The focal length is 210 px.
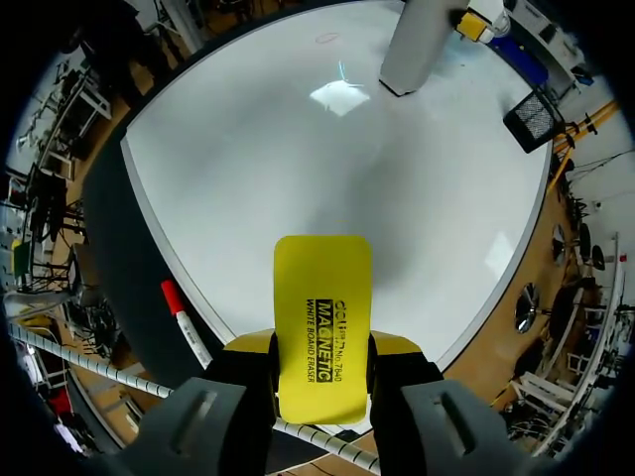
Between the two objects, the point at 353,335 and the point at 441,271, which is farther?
the point at 441,271

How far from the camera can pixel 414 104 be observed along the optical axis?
0.660 ft

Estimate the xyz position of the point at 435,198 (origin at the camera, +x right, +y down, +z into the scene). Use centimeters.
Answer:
(11.4, -4.5, 18.8)

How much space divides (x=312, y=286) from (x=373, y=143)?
0.553 feet

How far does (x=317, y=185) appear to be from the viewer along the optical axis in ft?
0.62

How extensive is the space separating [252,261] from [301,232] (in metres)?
0.05

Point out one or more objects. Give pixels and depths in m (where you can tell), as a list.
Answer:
- probe [412, 45]
- eraser [322, 338]: 0.089 m
- whiteboard [299, 160]: 0.193 m

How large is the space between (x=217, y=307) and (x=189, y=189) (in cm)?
13.0

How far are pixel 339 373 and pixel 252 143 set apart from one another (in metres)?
0.22

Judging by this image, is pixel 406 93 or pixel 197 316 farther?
pixel 406 93

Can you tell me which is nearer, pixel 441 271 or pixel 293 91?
pixel 441 271

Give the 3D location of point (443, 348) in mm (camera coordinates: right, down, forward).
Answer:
(126, 111, 172)

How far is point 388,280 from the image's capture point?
0.18m

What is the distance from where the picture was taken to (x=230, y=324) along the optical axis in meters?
0.18

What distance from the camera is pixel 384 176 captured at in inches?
7.50

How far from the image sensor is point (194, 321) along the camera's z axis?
0.594 feet

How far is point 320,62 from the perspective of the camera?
21.0 cm

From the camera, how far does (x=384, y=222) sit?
185 mm
